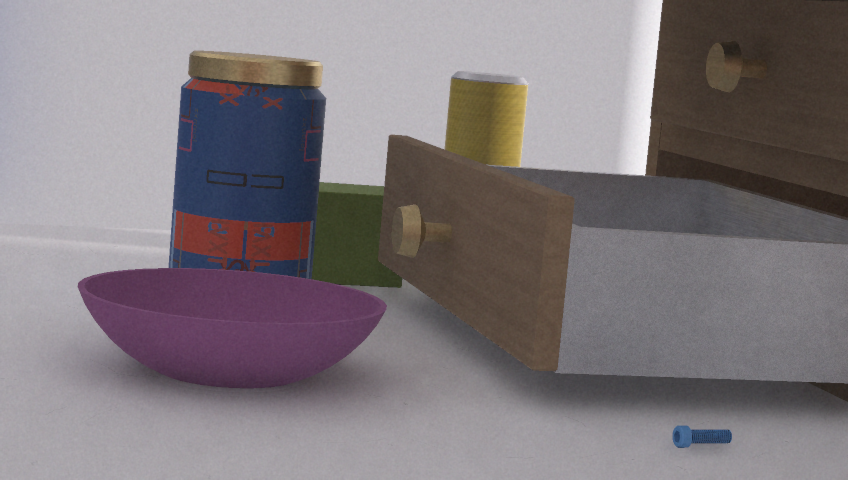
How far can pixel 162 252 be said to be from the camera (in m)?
1.137

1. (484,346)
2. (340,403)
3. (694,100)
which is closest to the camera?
(340,403)

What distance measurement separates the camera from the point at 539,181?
106.1 centimetres

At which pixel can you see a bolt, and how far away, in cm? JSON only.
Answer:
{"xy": [699, 436], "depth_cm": 72.3}

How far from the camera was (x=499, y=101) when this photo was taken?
1158 millimetres

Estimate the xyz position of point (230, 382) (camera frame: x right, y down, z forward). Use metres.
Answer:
(-0.084, 0.062, 0.749)

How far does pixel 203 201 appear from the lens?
36.69 inches

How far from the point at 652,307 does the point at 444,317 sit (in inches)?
9.12

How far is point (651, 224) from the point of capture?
108.3cm

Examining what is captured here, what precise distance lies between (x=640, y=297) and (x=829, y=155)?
0.493ft

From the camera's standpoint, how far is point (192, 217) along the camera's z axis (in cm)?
93.7

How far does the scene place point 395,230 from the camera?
35.38 inches

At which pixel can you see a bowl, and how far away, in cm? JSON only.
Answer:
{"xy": [225, 341], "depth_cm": 72.2}

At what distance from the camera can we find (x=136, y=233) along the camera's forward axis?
1.216 meters

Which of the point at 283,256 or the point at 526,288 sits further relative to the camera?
the point at 283,256

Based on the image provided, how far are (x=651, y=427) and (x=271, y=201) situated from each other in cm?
27.3

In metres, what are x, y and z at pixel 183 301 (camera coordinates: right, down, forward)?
(-0.117, 0.030, 0.837)

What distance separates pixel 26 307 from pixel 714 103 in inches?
15.81

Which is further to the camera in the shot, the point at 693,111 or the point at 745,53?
the point at 693,111
